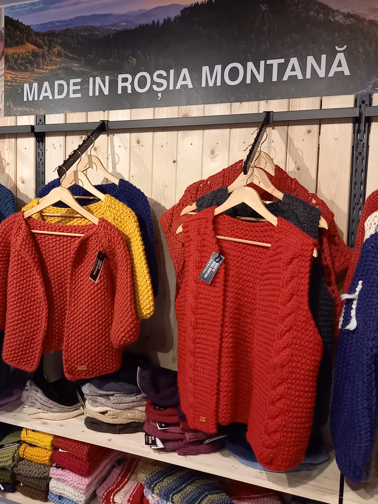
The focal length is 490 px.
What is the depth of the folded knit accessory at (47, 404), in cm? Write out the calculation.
Edge pixels: (25, 385), (80, 407)
Actual size ~ 22.1 cm
Apparent size = sqrt((80 - 25)**2 + (407 - 385)**2) = 59 px
Distance from the camera = focal length * actual size / apparent size = 490 * 22.1 / 59 = 183.5 cm
